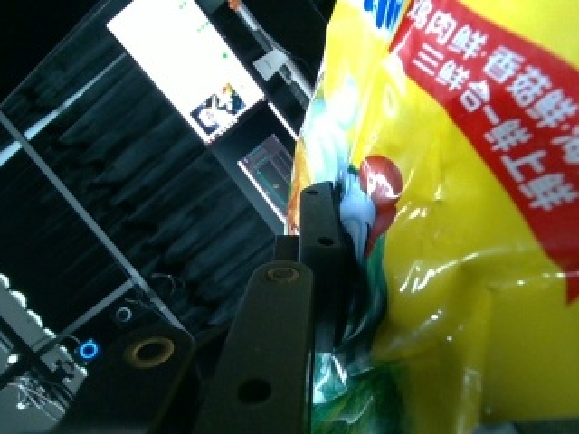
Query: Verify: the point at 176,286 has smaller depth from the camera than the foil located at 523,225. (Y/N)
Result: N
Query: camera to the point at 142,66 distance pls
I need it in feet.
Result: 5.9
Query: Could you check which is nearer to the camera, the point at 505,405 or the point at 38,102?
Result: point at 505,405
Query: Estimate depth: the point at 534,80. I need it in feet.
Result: 0.2
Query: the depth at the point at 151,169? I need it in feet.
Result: 7.2
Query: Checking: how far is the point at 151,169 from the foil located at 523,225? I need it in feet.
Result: 7.5
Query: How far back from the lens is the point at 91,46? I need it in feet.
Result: 7.1
